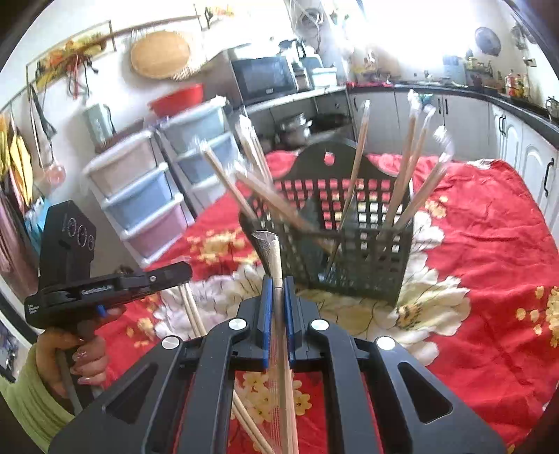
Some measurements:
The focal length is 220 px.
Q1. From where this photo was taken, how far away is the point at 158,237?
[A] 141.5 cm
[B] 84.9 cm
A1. B

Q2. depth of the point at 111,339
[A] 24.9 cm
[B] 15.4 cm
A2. A

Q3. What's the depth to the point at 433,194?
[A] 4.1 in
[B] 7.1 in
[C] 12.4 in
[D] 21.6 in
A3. C

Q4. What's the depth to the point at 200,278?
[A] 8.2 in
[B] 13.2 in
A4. B

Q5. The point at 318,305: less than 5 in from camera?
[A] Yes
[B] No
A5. B

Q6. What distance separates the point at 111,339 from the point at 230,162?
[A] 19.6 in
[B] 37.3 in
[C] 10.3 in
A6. B

